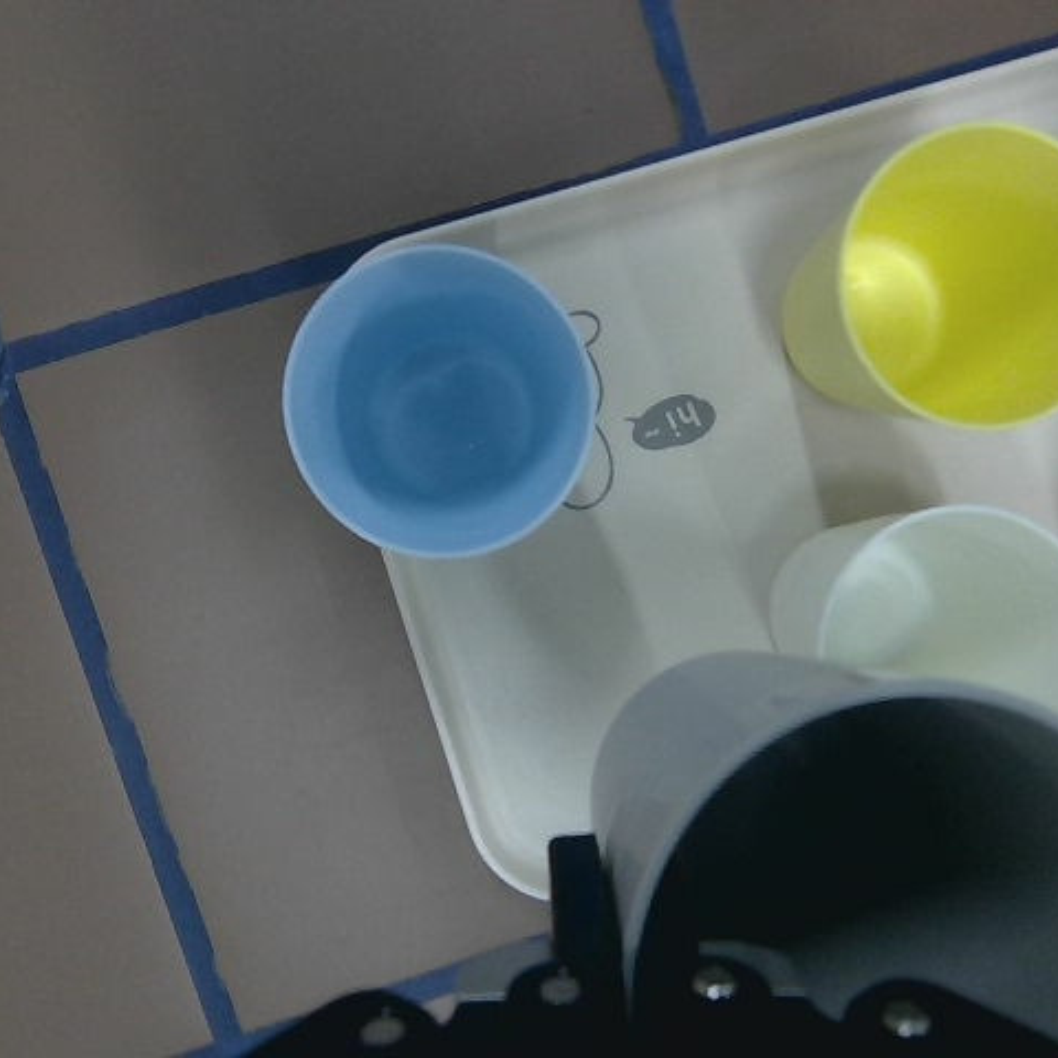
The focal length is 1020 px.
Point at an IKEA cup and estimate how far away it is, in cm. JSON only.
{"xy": [437, 384], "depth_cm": 32.2}
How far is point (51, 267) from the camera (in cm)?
32.1
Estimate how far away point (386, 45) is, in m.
0.32
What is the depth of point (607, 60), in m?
0.33
